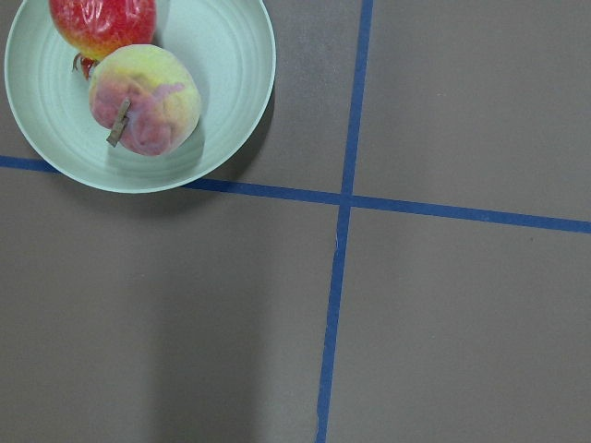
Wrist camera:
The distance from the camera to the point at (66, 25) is 33.0 centimetres.
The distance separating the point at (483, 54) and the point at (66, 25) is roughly 36.1 centimetres.
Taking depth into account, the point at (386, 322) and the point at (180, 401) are 19.3 centimetres apart.
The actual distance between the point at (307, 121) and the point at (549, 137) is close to 22.4 centimetres.
